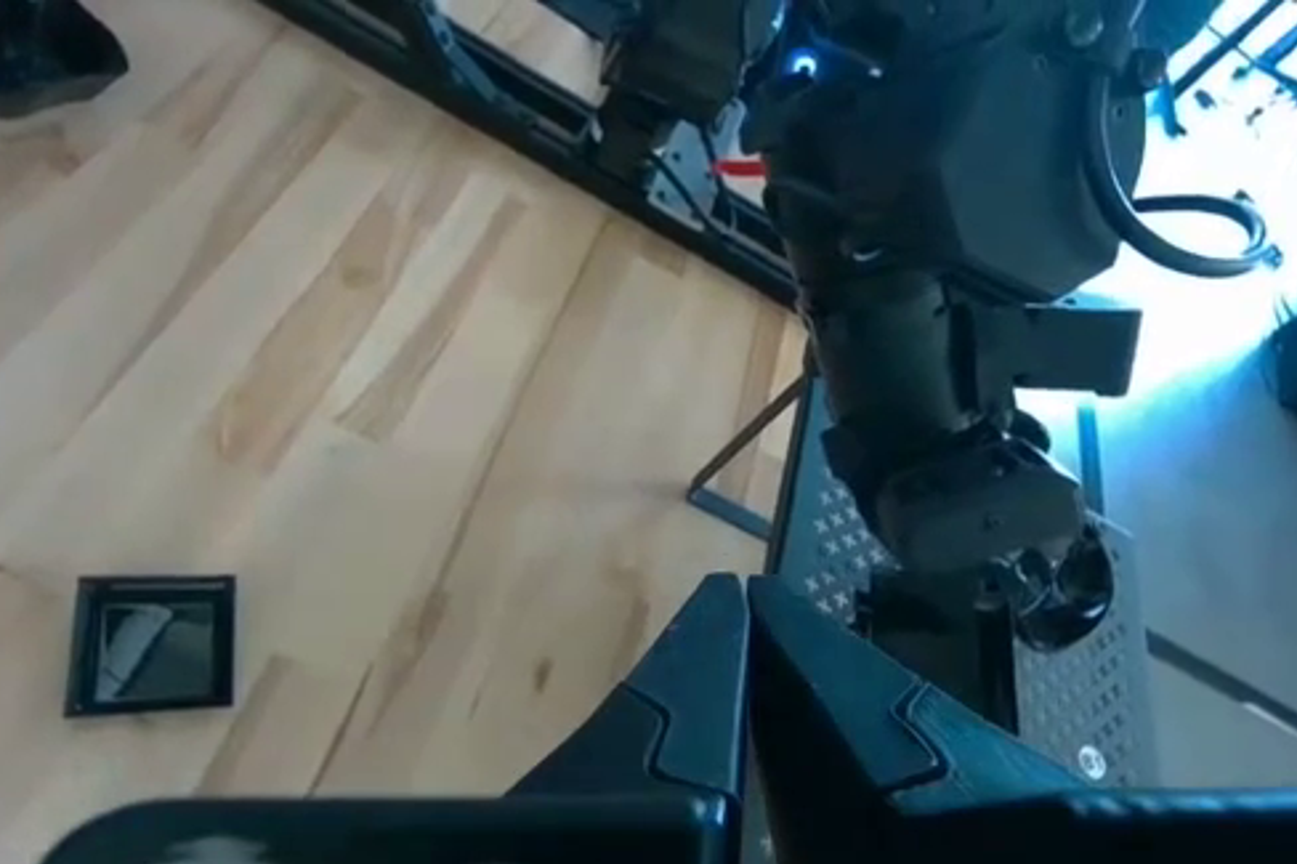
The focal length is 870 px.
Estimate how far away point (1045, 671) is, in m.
0.424
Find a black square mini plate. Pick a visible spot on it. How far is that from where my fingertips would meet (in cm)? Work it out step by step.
Where the fingertips would meet: pixel (765, 621), depth ≈ 10.9 cm
Black square mini plate: pixel (158, 623), depth ≈ 38.6 cm
Forward = object depth - fingertip depth = 38.6 - 10.9 = 27.7 cm
Right of the fingertips ≈ -24.5 cm
Down from the fingertips ≈ 4.9 cm
Straight-line distance = sqrt(forward^2 + right^2 + down^2) = sqrt(27.7^2 + (-24.5)^2 + 4.9^2) = 37.3 cm
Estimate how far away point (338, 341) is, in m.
0.506
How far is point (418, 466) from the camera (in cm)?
49.1
